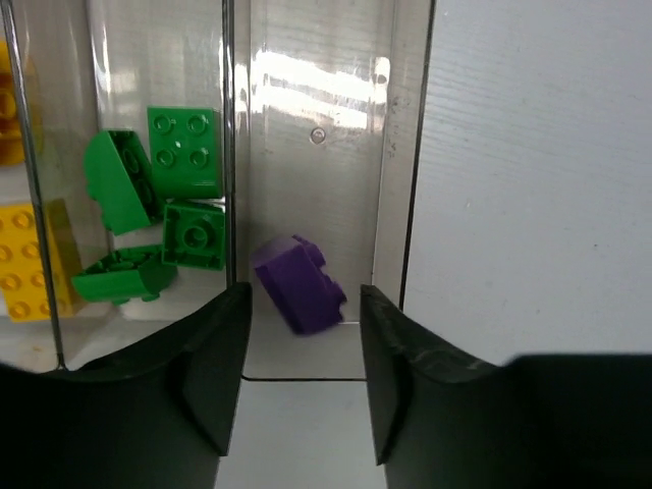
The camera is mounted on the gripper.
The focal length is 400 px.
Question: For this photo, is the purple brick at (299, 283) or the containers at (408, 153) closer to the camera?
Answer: I'd say the purple brick.

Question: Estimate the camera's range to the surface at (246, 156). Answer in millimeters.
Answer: Close to 221 mm.

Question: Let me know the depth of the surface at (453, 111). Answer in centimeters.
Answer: Its depth is about 22.1 cm.

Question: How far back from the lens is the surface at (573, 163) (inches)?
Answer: The camera is 9.2 in from the surface at (573, 163).

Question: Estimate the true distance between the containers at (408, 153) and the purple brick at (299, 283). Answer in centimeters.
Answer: It comes to 10.2 cm.

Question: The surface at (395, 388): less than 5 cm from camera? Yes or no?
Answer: no

